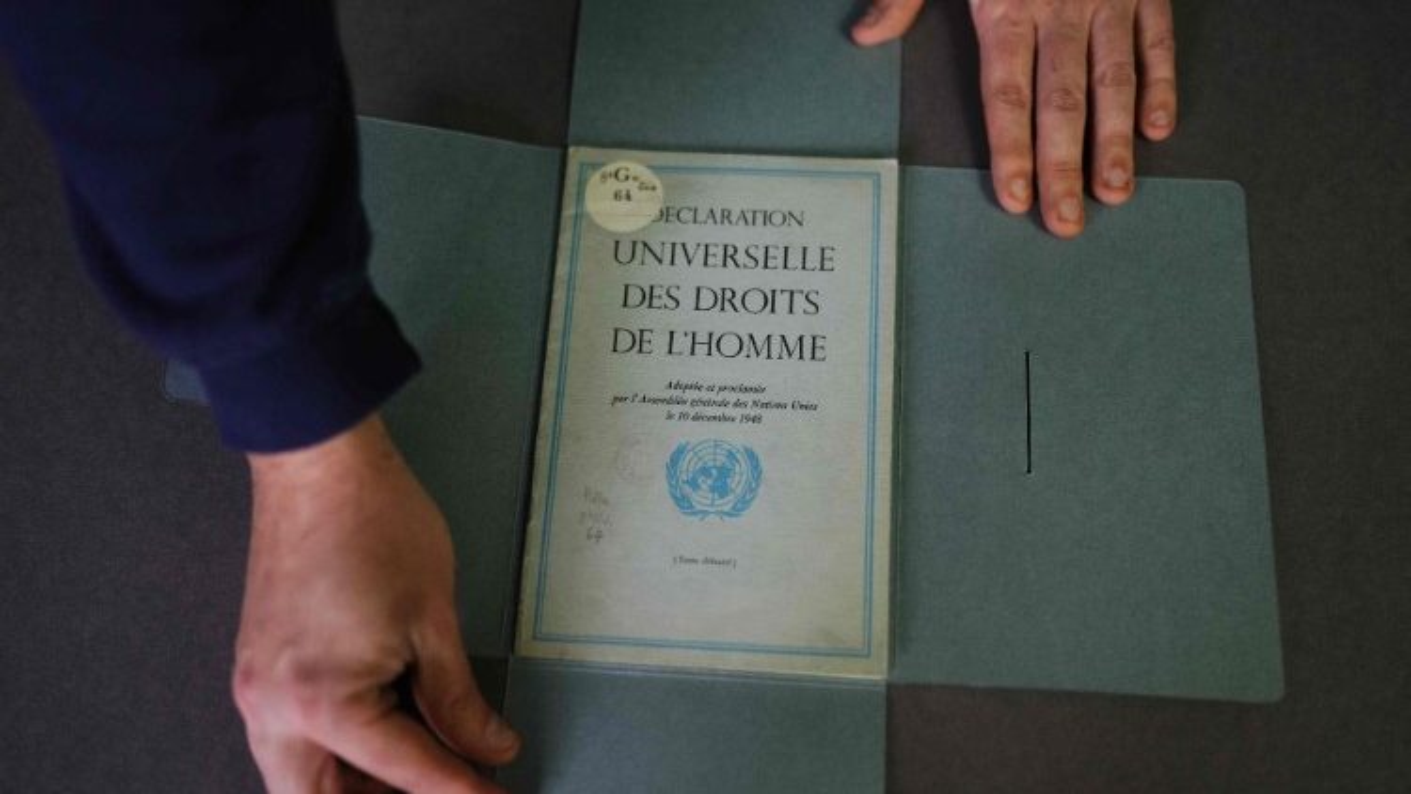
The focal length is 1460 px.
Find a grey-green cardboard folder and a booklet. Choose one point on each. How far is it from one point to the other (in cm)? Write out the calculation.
Grey-green cardboard folder: pixel (1080, 446), depth ~ 58.1 cm
Booklet: pixel (717, 416), depth ~ 59.1 cm
Gap in the image plane ~ 14.5 cm
Depth gap = 59.1 - 58.1 = 1.0 cm
Distance = sqrt(gap in the image plane**2 + depth gap**2) = sqrt(14.5**2 + 1.0**2) = 14.5 cm
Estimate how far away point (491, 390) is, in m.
0.60
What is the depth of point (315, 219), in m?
0.44
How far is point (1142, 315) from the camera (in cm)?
59.8
